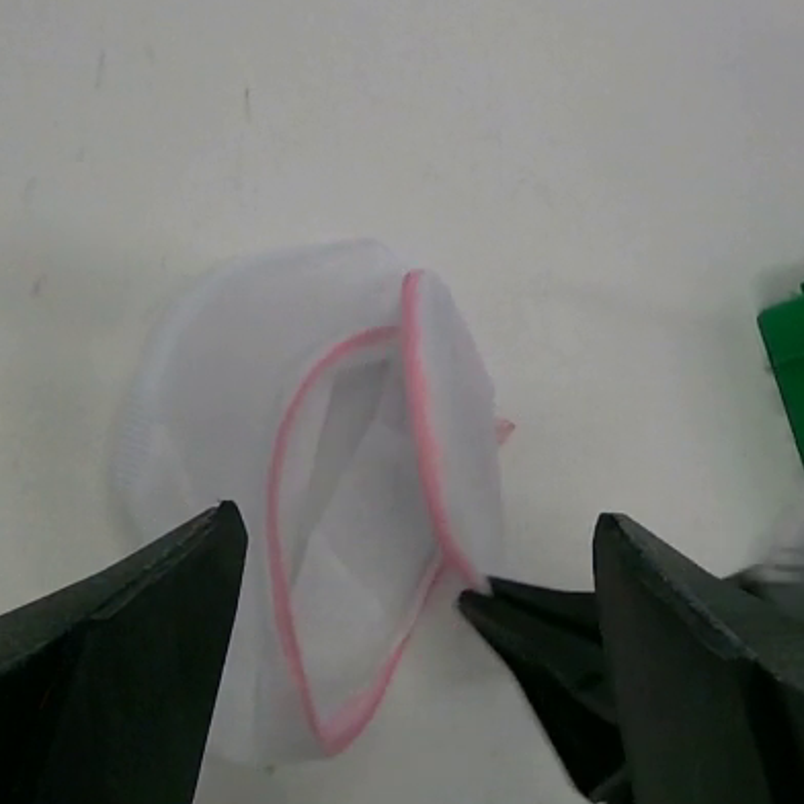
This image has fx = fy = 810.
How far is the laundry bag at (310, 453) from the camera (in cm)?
36.7
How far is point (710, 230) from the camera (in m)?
0.553
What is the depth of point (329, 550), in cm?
35.9
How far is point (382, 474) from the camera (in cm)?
37.5
